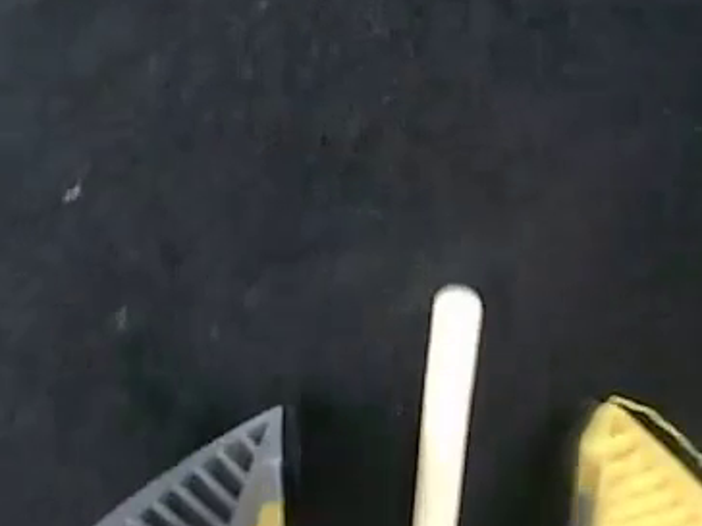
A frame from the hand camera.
The camera is separated from the spot at pixel (176, 442) by 5 inches.
The spot at pixel (294, 184) lies at roughly 5 inches from the camera.
The spot at pixel (184, 469) and the spot at pixel (70, 474) sit about 1 inch from each other.
The spot at pixel (184, 469) has a depth from the camera of 4 inches.
Between the spot at pixel (168, 399) and the spot at pixel (182, 236), the distance is 1 inch.
